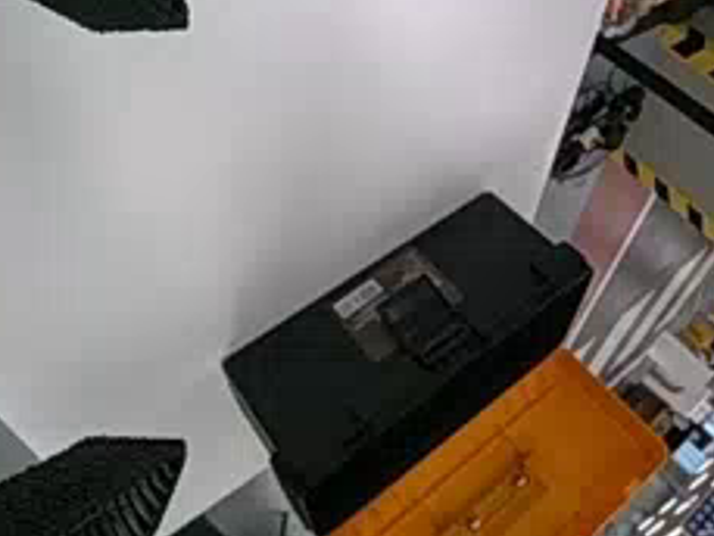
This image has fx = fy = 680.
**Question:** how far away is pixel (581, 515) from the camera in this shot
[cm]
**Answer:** 72.2 cm.

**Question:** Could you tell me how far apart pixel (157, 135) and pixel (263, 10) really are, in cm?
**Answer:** 9.6 cm.

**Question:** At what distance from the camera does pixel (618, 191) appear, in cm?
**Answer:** 352.9 cm.

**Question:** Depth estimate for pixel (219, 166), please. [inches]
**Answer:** 18.1 in.

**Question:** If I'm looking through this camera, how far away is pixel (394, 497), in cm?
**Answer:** 75.3 cm.

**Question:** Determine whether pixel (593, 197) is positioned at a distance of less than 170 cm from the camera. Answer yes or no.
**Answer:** No.

